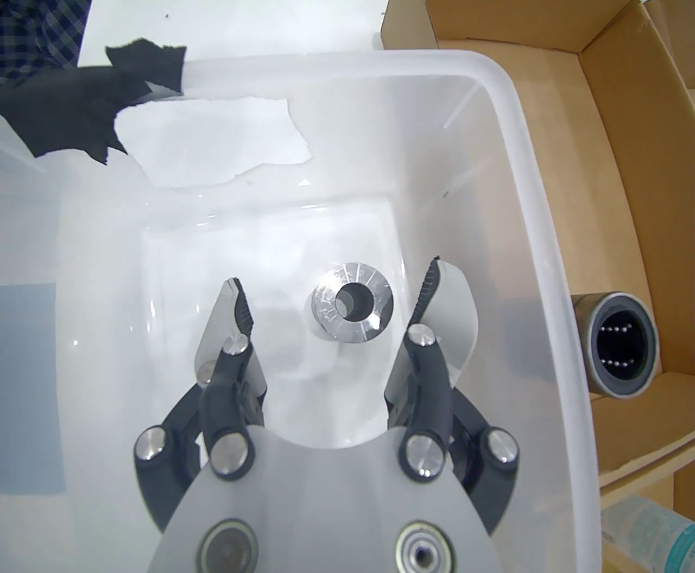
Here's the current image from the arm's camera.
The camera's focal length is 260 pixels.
Tell me how far into the scene point (x=184, y=196) sits, measured from the camera. Use a full sentence.
Answer: Point (x=184, y=196) lies at roughly 0.139 m from the camera.
Identify the one closer to the camera: point (x=336, y=488) or point (x=466, y=16). Use a full sentence.
Answer: Checking point (x=336, y=488) against point (x=466, y=16), the one with less depth is point (x=336, y=488).
What's the camera's distance to point (x=554, y=134)? Use a full sentence.
Answer: Point (x=554, y=134) appears at a camera distance of 0.205 m.
I need to know which is nearer the camera, point (x=449, y=146) or point (x=97, y=88). Use a full sentence.
Answer: In the depth comparison of point (x=449, y=146) and point (x=97, y=88), the closer one is point (x=97, y=88).
please estimate depth for point (x=586, y=157)
Use a full sentence.
Answer: The range from the camera to point (x=586, y=157) is 0.206 m.
